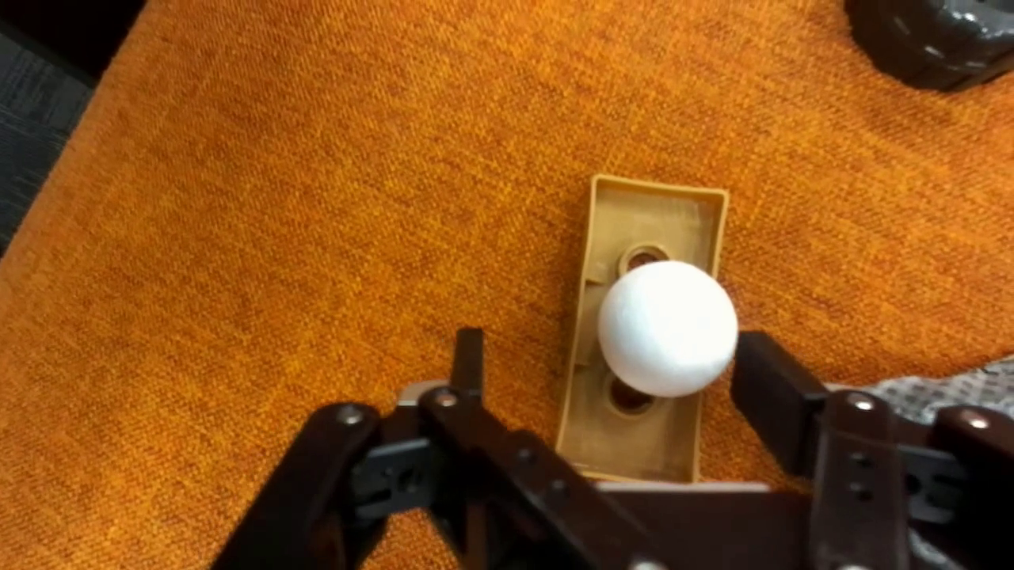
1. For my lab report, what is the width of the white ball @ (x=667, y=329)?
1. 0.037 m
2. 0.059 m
1
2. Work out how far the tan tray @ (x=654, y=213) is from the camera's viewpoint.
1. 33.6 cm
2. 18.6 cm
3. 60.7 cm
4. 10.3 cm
2
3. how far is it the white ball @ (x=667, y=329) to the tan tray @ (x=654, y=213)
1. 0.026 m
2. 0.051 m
2
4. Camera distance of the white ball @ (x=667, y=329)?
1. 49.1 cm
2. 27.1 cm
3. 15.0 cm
3
